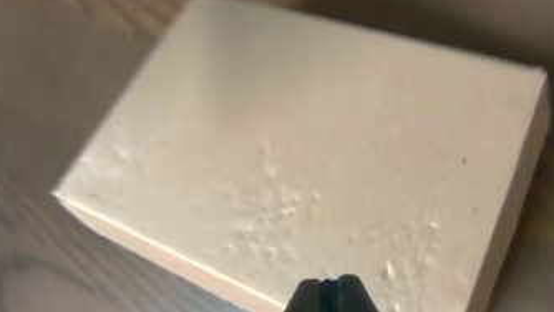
Between the spot at [400, 156] and the spot at [103, 279], how far is it (centimetres)? No need to be exact. -> 27
Compute the depth of the spot at [103, 279] in camera coordinates. In centimetres, please. No need to be exact. -> 41
depth from camera for the spot at [344, 234]
In centimetres, please. No need to be exact. -> 24
whether the spot at [481, 180] is farther from the viewer than the spot at [126, 203]
Answer yes or no. -> No
